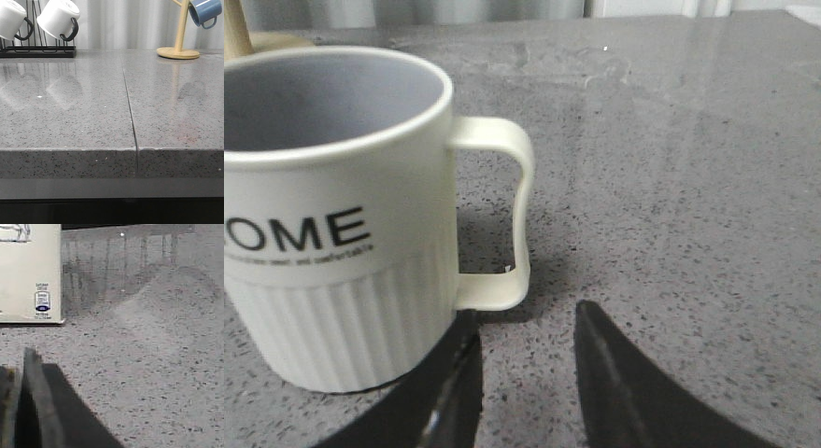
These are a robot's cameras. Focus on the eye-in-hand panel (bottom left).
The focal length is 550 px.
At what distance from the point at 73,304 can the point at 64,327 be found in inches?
1.67

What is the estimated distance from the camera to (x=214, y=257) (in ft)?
1.689

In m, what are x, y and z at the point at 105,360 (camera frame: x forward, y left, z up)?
(0.341, 0.004, -0.014)

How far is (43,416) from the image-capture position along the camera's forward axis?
96 mm

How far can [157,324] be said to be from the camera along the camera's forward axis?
386 millimetres

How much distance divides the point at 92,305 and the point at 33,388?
1.014ft

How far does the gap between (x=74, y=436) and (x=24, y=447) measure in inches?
0.97

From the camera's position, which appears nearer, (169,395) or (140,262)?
(169,395)

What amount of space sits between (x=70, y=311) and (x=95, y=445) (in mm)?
321

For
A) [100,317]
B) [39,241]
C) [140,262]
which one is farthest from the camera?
[140,262]

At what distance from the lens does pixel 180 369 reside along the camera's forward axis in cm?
33.3

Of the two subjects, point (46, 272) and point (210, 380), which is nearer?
point (210, 380)

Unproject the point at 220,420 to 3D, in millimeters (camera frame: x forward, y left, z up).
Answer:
(289, -51, -40)

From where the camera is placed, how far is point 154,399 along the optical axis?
0.303m

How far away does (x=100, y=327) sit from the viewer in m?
0.380

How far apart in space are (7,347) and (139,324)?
9.4cm

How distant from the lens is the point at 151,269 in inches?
19.13

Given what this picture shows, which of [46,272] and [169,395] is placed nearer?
[169,395]

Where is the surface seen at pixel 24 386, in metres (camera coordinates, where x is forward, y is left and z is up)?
(0.115, 0.018, -0.011)

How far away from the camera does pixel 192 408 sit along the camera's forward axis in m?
0.297

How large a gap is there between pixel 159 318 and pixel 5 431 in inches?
12.20

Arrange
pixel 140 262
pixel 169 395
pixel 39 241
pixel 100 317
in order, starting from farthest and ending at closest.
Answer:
1. pixel 140 262
2. pixel 100 317
3. pixel 39 241
4. pixel 169 395

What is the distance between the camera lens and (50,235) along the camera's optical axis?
0.349 meters
